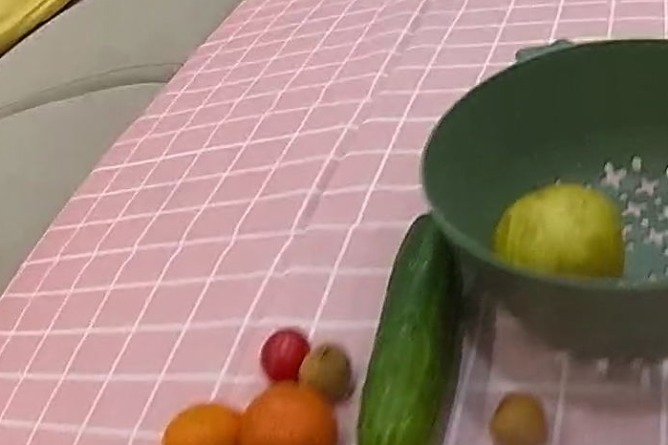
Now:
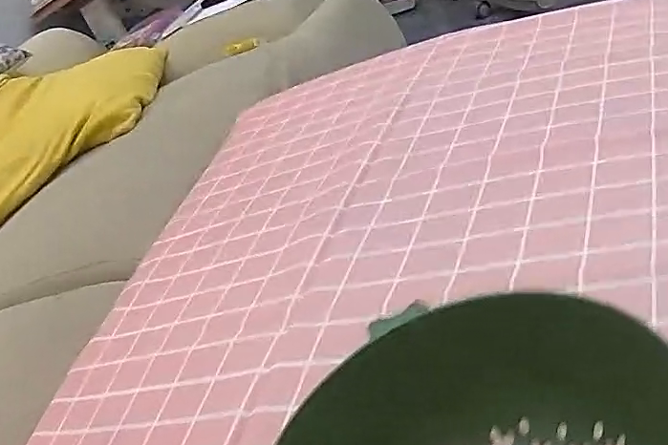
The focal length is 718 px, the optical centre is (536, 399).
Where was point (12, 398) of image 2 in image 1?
[41, 176]
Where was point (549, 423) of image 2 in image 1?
[659, 163]
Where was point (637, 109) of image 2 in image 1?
out of view
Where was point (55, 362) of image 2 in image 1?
[92, 143]
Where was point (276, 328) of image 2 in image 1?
[361, 96]
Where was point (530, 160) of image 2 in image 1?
out of view
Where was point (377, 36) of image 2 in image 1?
out of view
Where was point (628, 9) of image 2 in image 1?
out of view
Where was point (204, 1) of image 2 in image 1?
out of view
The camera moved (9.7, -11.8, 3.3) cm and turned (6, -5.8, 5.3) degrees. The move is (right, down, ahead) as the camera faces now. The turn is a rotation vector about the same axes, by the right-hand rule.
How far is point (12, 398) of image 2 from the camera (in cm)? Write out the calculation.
Match in image 1: (41, 176)
Lens distortion: too large to triangulate
Depth by eye ≈ 61.8 cm
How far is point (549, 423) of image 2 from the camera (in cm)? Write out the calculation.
Match in image 1: (659, 163)
Lens distortion: too large to triangulate
Depth by eye ≈ 37.6 cm
